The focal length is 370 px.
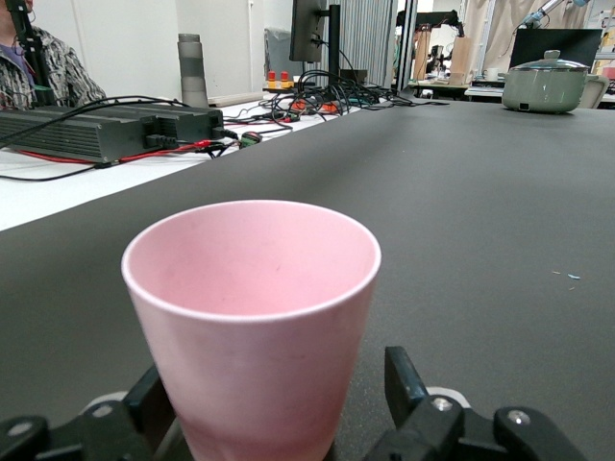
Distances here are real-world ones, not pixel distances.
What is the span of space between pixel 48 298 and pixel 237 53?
272.1 cm

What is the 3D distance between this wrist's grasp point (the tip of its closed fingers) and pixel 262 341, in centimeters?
8.9

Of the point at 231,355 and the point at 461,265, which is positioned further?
the point at 461,265

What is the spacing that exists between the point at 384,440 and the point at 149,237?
8.9cm

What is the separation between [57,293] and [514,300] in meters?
0.287

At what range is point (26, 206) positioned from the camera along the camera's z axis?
37.9 centimetres

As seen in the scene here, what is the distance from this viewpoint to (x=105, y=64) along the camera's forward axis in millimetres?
2201

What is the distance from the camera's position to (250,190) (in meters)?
0.423

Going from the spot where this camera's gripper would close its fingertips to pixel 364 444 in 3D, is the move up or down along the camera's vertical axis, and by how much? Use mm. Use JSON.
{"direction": "down", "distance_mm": 19}

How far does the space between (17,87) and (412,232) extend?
1561mm

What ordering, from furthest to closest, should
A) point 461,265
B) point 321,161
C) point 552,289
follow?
1. point 321,161
2. point 461,265
3. point 552,289

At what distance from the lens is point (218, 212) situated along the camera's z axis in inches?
5.41

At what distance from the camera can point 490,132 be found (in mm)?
853

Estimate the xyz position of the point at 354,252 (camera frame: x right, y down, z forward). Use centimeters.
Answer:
(1.5, 0.6, 12.7)

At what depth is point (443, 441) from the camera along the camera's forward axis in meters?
0.089

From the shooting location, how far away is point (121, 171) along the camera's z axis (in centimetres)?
51.0

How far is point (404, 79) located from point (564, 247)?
1.639 metres

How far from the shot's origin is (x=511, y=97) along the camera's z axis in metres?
1.304

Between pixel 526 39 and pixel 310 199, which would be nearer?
pixel 310 199

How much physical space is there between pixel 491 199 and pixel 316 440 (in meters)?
0.372

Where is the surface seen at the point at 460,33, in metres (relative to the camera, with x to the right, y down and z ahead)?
(1.187, -1.595, 2.921)

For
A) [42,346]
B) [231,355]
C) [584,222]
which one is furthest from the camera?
[584,222]

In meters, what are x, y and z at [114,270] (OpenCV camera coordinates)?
(-0.136, 0.025, 0.257)

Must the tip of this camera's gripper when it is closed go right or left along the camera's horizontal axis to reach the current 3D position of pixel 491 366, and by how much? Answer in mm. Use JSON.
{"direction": "right", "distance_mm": 99}

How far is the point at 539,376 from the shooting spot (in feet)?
0.577

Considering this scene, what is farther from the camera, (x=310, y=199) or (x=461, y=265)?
(x=310, y=199)

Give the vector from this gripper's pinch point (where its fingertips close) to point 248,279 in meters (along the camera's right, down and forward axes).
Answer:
(-0.015, -0.044, -0.014)
